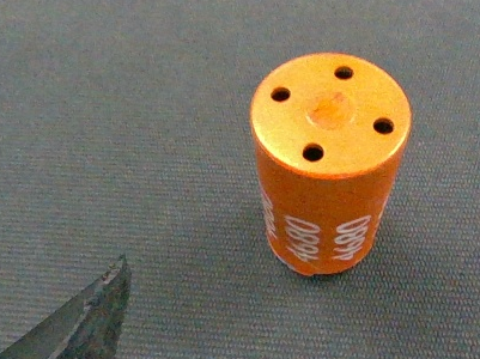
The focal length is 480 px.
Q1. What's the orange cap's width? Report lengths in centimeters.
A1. 4.2 cm

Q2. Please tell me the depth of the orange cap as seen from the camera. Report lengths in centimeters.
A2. 14.0 cm

